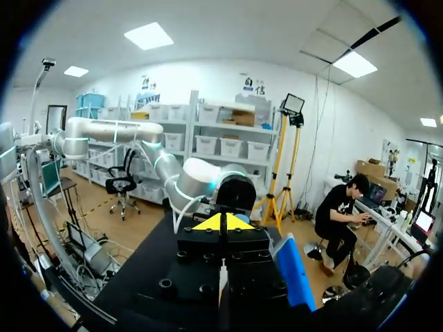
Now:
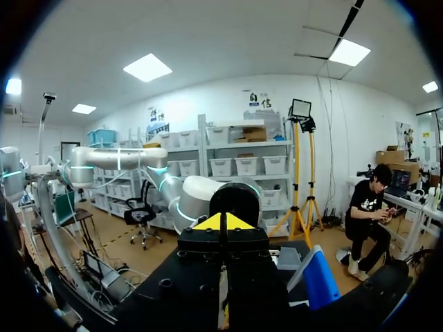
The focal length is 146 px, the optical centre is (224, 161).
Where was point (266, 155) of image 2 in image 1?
[251, 140]
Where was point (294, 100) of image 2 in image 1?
[289, 95]
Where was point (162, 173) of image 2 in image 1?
[157, 149]
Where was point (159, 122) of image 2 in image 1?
[150, 91]
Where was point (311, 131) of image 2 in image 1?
[298, 126]
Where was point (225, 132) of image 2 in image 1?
[215, 111]
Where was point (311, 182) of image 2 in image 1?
[289, 174]
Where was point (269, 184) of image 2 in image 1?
[249, 168]
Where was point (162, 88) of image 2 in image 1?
[159, 58]
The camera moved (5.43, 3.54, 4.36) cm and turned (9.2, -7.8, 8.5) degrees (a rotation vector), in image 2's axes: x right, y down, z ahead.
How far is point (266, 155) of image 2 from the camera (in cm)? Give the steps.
In image 1: (251, 140)
Lens distortion: small
Without the rotation = (251, 140) rotated by (-9.2, 7.8, -8.5) degrees = (270, 158)
Shift in x = 270 - 266 = 4 px, too small to triangulate
Depth by eye ≈ 216.3 cm
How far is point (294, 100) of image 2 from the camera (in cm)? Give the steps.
In image 1: (289, 95)
Lens distortion: too large to triangulate
Depth by eye ≈ 136.1 cm
